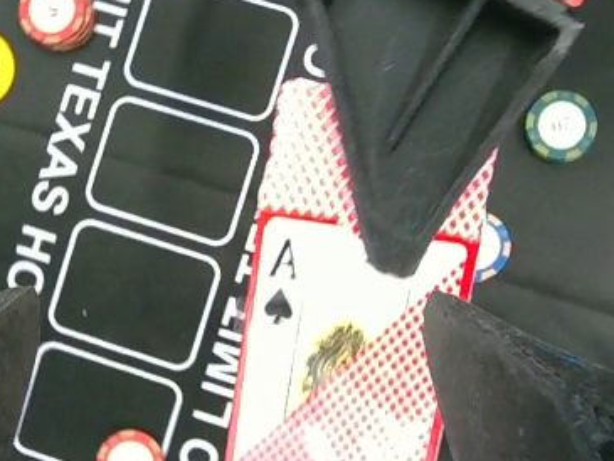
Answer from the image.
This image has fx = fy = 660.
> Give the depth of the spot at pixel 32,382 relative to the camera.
391 mm
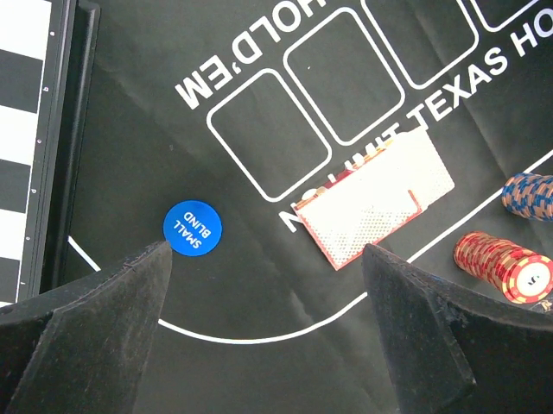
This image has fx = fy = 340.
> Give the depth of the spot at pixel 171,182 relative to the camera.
283 mm
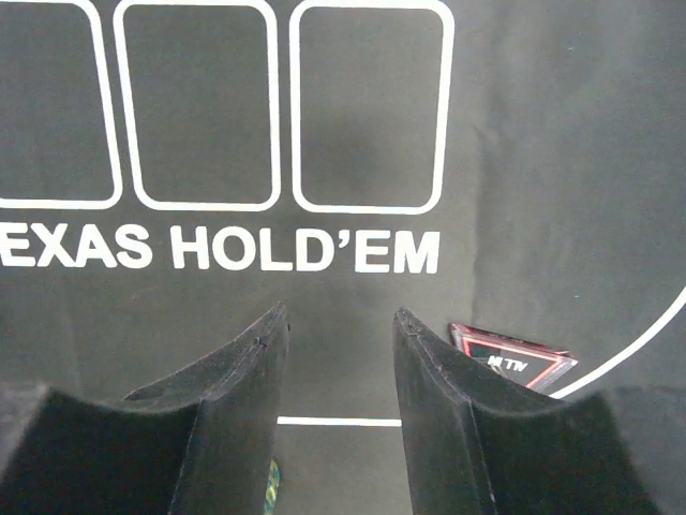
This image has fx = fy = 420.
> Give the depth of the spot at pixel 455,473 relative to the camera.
70 mm
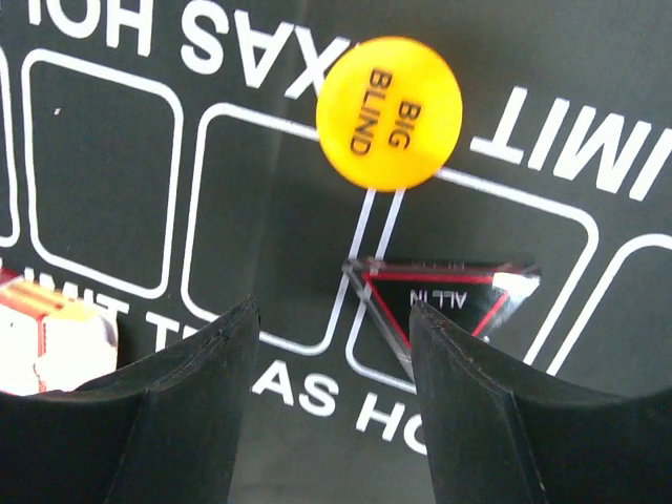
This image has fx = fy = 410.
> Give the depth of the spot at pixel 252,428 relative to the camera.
209 mm
